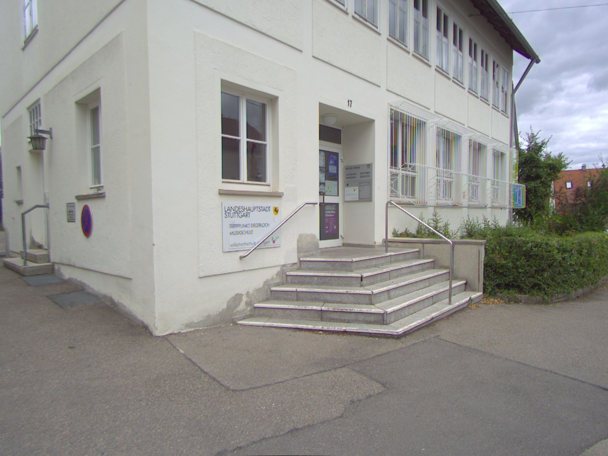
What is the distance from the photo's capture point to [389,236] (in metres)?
8.10

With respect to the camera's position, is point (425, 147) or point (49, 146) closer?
point (49, 146)

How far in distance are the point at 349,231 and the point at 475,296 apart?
2.75 meters

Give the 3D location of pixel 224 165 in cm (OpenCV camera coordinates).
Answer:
(-146, -109, 679)

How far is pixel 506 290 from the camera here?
7.27 m

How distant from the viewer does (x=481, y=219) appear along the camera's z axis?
13.0 m

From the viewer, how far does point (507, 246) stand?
752 cm

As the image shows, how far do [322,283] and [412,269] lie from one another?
206 cm

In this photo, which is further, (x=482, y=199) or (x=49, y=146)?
(x=482, y=199)

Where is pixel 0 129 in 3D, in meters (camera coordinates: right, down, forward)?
(-7.74, -2.42, 9.31)

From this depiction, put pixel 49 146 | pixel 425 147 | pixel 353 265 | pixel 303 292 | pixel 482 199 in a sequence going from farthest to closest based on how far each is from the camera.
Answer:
pixel 482 199 → pixel 425 147 → pixel 49 146 → pixel 353 265 → pixel 303 292

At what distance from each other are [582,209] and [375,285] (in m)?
16.9

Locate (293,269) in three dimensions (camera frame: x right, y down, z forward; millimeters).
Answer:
(-169, 642, 6032)

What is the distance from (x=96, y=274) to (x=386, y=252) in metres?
4.78

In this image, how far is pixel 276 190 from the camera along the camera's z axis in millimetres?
5743

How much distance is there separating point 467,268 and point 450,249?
47 cm

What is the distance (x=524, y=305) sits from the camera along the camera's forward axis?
6.70m

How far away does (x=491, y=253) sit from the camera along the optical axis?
7.40 meters

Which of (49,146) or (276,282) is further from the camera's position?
(49,146)

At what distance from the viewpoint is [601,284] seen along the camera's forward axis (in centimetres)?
1079

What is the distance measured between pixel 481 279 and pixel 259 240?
15.0 feet

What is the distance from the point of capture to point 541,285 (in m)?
7.42

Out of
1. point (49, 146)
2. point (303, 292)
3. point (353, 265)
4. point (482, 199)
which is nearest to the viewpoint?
point (303, 292)
